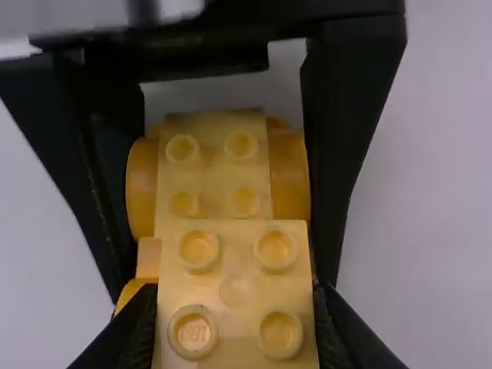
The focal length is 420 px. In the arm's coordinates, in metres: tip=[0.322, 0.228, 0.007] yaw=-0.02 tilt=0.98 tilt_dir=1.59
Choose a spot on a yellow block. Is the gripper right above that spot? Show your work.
Yellow block: at (236, 338)
Where the gripper would land: (234, 305)
Error right in the picture ≈ 0.001 m
Error up in the picture ≈ -0.008 m
Picture right, in the arm's axes = (cos(yaw), sin(yaw)) = (cos(-0.02), sin(-0.02)) = (1.000, -0.020)
Picture up, in the arm's axes = (-sin(yaw), cos(yaw)) = (0.020, 1.000)
Move = error right × picture right + error up × picture up = 0.001 × (1.000, -0.020) + (-0.008) × (0.020, 1.000) = (0.001, -0.008) m
Target = tip + move = (0.322, 0.228) + (0.001, -0.008) = (0.323, 0.220) m
Length of the move = √(0.001² + (-0.008)²) = 0.008 m
Lined up (within 0.02 m)? 0.008 < 0.02, so yes
